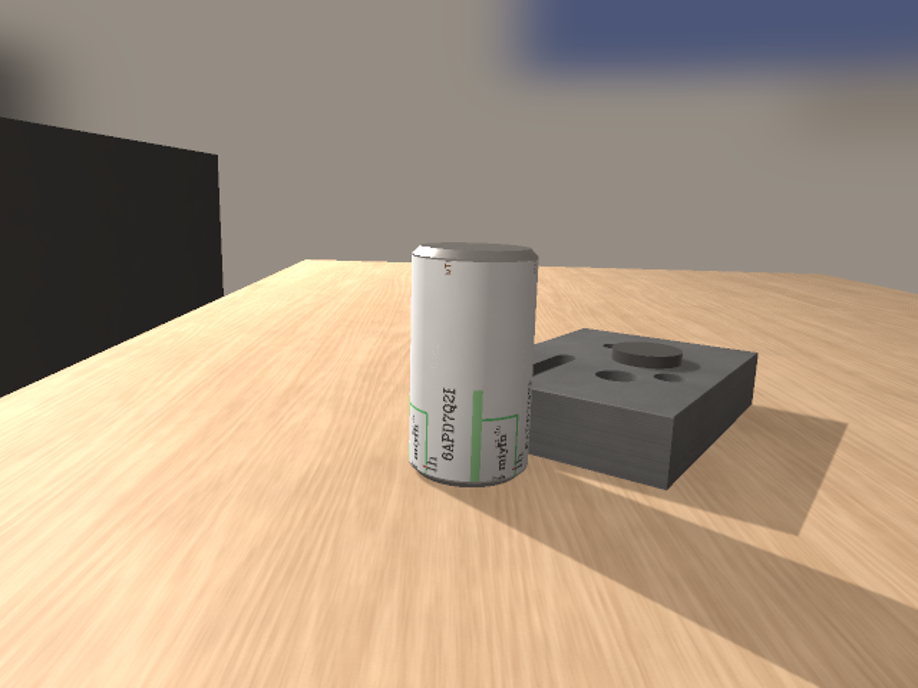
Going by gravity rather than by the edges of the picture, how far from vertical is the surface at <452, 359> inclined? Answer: 0°
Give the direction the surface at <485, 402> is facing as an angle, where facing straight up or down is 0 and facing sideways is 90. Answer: 90°
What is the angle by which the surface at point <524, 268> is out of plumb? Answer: 0°
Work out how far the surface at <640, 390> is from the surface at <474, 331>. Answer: 12.2 centimeters
